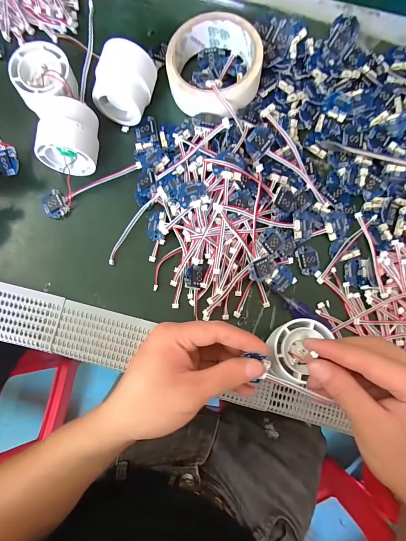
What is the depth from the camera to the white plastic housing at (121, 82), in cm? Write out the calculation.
Opposite edges: (137, 44), (110, 119)
Real span across the view ≈ 7.9 cm
Span in the image = √((137 - 110)² + (119 - 44)²) = 80 px
Focal length ≈ 300 px
Depth = focal length · real span / span in the image = 300 · 7.9 / 80 = 29.6 cm
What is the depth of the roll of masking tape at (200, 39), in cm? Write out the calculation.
Opposite edges: (221, 11), (221, 117)
Real span across the view ≈ 10.8 cm
Span in the image = 117 - 11 = 106 px
Depth = focal length · real span / span in the image = 300 · 10.8 / 106 = 30.6 cm
